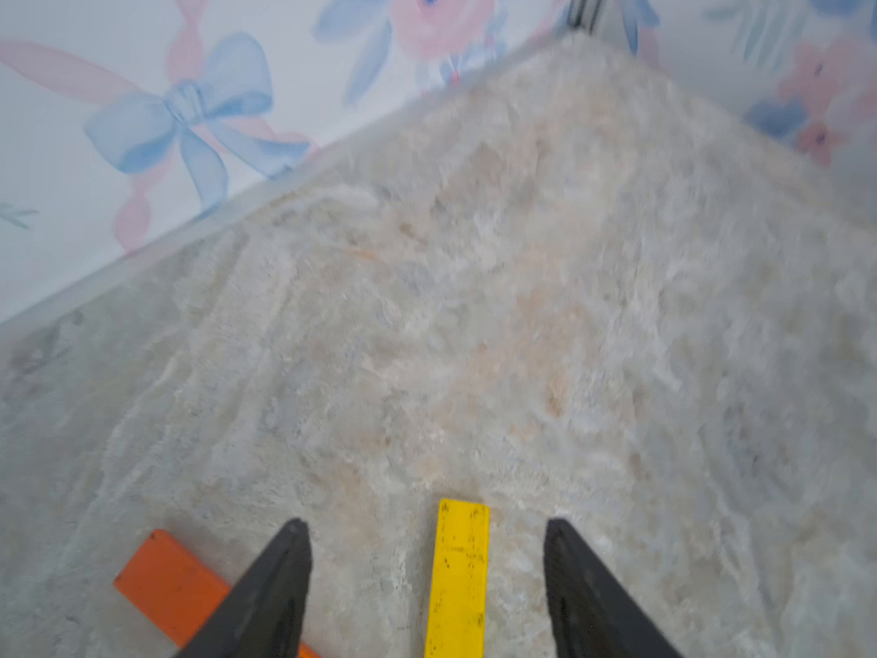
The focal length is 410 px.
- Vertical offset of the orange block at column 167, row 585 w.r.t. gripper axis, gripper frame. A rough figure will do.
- down 5 inches
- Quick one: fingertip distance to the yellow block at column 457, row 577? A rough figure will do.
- 6 inches
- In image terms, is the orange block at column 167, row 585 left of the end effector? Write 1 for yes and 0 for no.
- 1
